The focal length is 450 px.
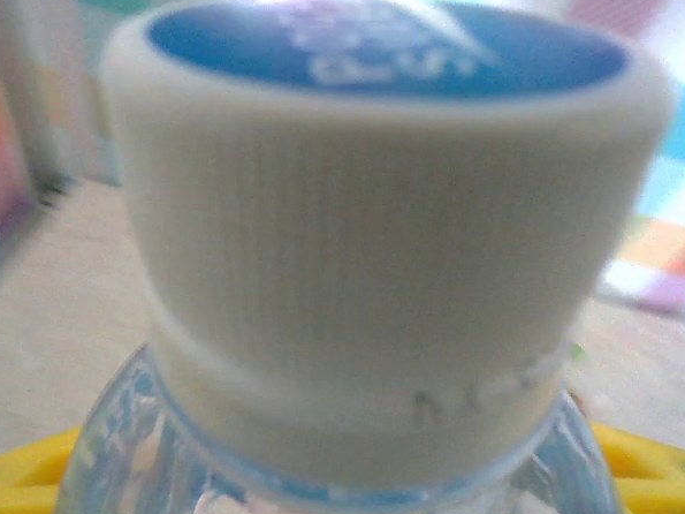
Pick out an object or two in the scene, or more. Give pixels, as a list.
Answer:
- small clear plastic bottle [382,286]

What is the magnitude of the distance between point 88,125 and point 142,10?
0.621 feet

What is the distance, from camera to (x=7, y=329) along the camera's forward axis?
48.1cm

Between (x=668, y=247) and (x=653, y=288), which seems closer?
(x=668, y=247)

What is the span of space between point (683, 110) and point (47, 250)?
79.2 cm

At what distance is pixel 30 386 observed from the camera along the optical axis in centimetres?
44.6

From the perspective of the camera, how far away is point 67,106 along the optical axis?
1.916ft

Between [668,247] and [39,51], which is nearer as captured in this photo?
[39,51]

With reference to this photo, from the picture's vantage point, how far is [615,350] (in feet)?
2.23

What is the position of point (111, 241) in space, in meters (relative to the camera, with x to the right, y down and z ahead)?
(-0.311, -0.021, 0.595)

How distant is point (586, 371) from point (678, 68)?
393 millimetres

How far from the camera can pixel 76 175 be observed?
663 mm

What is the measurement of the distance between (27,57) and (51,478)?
2.119 feet

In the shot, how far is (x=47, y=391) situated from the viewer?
1.467 ft

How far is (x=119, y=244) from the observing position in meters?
0.59

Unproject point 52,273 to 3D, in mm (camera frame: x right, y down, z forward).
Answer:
(-356, 21, 540)

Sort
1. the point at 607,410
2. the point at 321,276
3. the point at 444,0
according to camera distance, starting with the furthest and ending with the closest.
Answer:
the point at 607,410 > the point at 444,0 > the point at 321,276

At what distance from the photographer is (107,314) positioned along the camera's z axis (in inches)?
20.55
